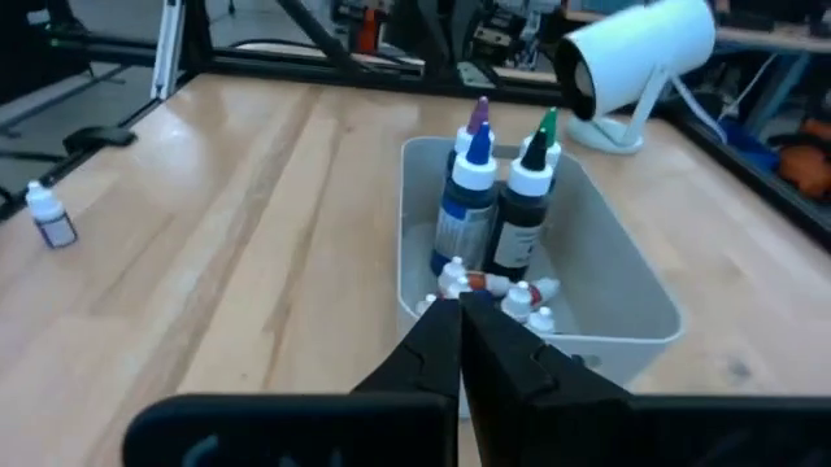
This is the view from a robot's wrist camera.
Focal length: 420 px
- Along the viewing direction, how far away is the bottle at (49, 215)? [meters]
= 0.292
- Please tell me how long the bottle at (49, 215) is. [meters]
= 0.050
- Taking depth into account, what's the distance between the white cylinder at (658, 34) and the bottle at (49, 215)? [meters]
= 0.593
- Along the viewing direction, how far away is the white cylinder at (658, 34)? [meters]
= 0.467
